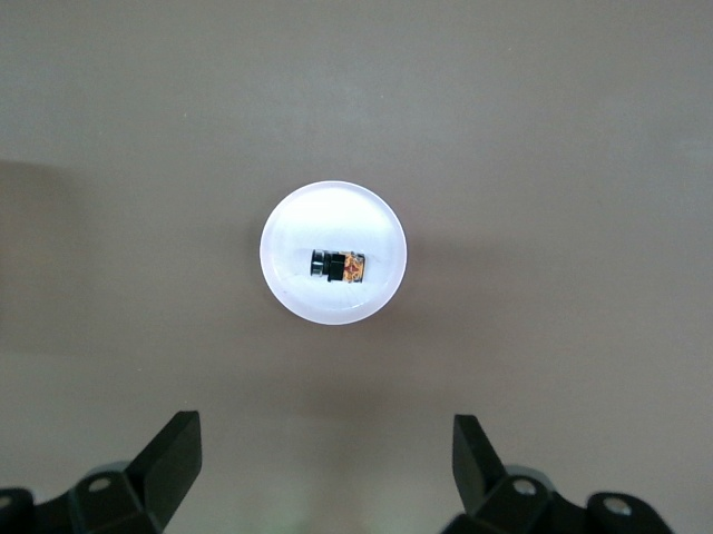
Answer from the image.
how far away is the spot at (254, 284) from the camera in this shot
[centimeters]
57.2
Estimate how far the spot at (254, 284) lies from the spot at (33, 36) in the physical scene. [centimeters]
39.0
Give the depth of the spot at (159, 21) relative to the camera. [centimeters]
50.3
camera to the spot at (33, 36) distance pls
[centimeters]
50.6
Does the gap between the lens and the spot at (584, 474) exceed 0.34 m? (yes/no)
Yes.
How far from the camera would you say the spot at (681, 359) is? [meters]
0.596
